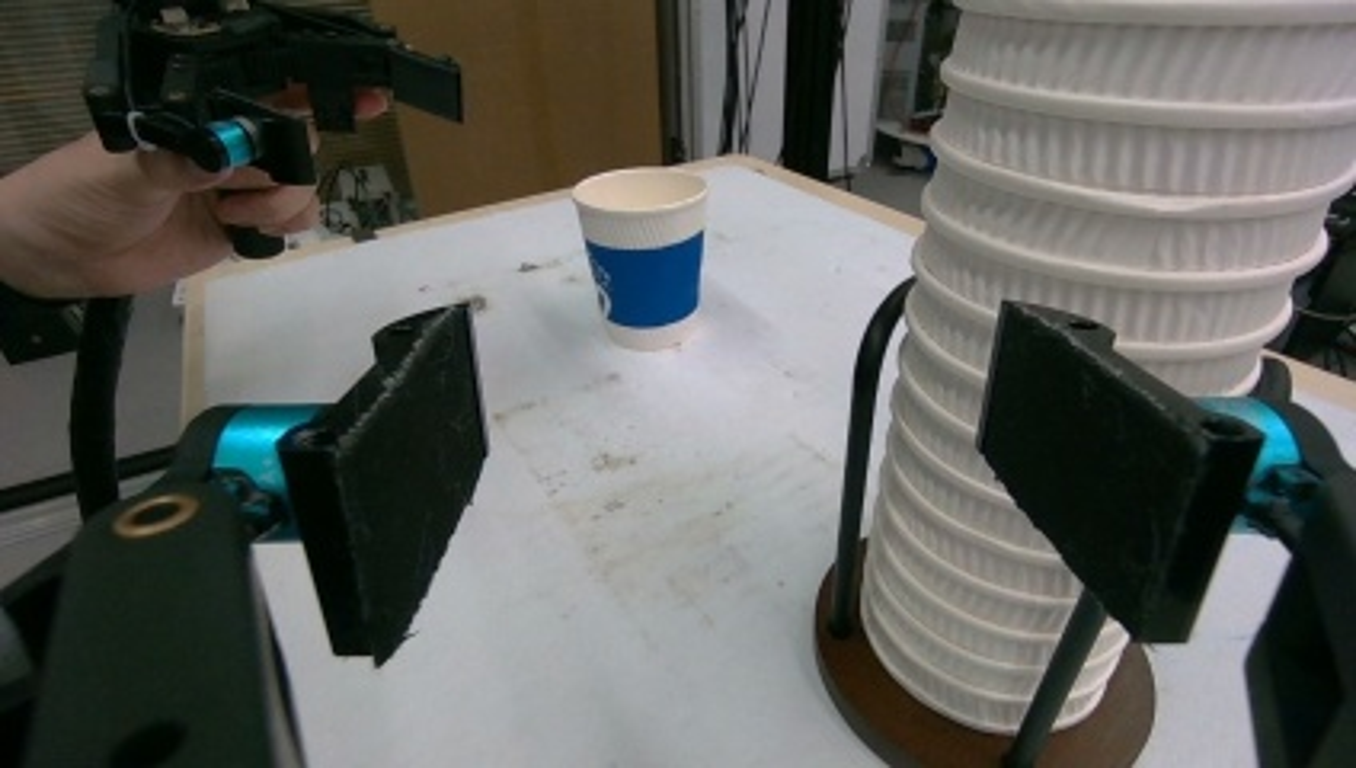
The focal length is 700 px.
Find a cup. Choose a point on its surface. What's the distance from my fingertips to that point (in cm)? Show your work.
Where the fingertips would meet: at (732, 423), depth ≈ 11.2 cm
Cup: at (647, 225), depth ≈ 37.8 cm
Forward = object depth - fingertip depth = 37.8 - 11.2 = 26.6 cm
Right of the fingertips ≈ -2.5 cm
Down from the fingertips ≈ -9.2 cm
Total distance = √(forward² + right² + down²) = √(26.6² + (-2.5)² + (-9.2)²) = 28.3 cm
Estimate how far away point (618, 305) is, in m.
0.409
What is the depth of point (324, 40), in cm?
30.1
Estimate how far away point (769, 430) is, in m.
0.352
